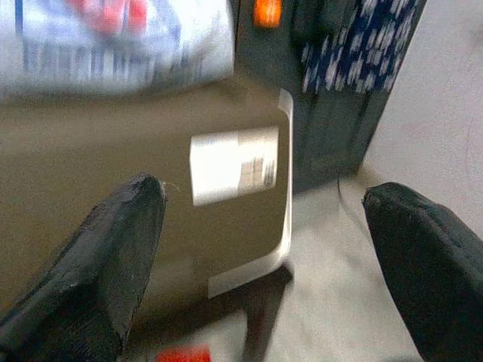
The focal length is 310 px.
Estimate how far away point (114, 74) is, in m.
0.322
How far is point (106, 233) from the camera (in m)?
0.065
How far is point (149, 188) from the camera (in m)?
0.087
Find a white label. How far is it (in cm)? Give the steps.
Position in the image: (230, 164)
Edge pixels: (231, 132), (238, 195)
Apparent size = sqrt((238 - 231)**2 + (195 - 132)**2) = 63 px
Actual size ~ 6.7 cm
Depth = focal length * actual size / apparent size = 310 * 6.7 / 63 = 33.0 cm
